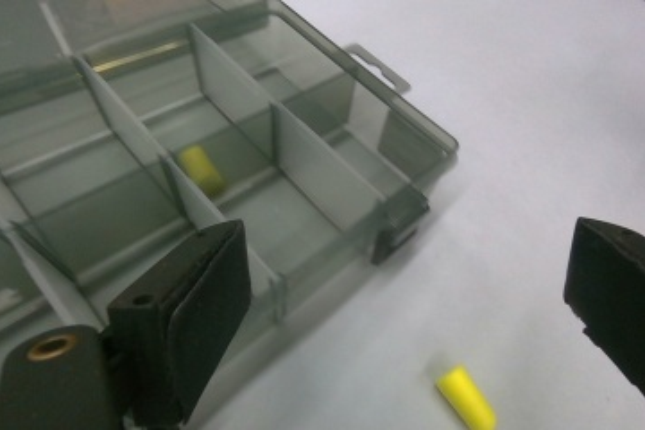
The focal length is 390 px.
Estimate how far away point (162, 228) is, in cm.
16.3
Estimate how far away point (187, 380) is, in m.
0.063
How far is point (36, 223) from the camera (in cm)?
11.7
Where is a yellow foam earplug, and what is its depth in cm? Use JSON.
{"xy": [457, 387], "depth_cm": 14.3}
